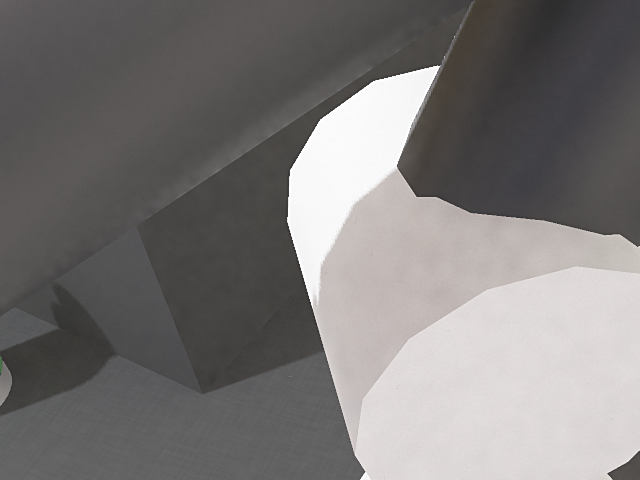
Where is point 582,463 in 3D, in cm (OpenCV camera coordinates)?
(7.9, 6.8, 25.4)

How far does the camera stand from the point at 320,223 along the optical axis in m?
0.266

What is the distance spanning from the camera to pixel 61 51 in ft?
0.423

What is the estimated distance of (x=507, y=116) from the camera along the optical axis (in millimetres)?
211

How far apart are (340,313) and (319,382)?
0.269 m

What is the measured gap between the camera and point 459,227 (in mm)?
219

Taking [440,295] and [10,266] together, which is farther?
[440,295]

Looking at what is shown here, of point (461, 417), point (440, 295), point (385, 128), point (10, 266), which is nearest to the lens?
point (10, 266)

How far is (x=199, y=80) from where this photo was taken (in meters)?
0.138

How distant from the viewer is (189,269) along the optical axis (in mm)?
467

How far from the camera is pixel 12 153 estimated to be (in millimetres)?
133

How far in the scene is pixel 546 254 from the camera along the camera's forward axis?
20.6 centimetres

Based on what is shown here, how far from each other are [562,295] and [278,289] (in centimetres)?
35.2

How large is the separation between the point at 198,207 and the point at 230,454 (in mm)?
139

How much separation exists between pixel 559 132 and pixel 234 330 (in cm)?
34.1

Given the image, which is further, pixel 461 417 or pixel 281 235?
pixel 281 235

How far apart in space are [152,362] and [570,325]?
0.353 metres

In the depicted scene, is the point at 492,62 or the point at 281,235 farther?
the point at 281,235

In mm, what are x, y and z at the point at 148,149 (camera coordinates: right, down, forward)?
(-29, -15, 144)

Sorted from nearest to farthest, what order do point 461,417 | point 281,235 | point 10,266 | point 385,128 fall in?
point 10,266, point 461,417, point 385,128, point 281,235

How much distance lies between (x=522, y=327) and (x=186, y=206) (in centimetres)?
27.3

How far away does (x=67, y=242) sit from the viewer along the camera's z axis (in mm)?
152

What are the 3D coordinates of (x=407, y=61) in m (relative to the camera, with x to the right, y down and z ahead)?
(0.064, -0.130, 0.612)
